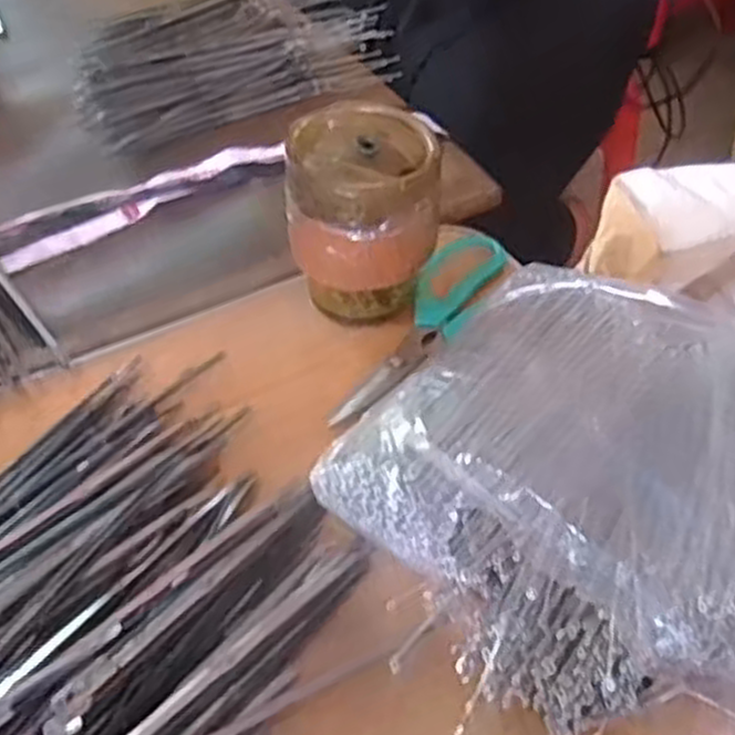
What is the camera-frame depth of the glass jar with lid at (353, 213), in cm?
49.8
